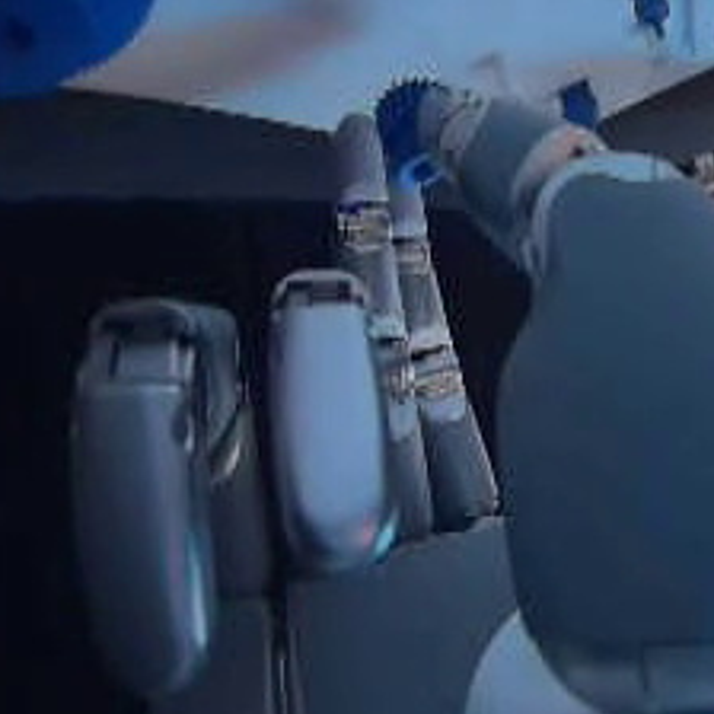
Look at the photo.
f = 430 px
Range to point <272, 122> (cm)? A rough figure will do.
about 17 centimeters
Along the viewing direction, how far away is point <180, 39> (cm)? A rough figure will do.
about 11 centimeters
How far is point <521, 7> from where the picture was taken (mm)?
about 125 millimeters
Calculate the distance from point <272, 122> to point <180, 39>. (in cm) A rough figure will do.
about 6 centimeters
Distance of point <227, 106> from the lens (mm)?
about 152 millimeters
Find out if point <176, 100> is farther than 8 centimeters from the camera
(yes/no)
yes
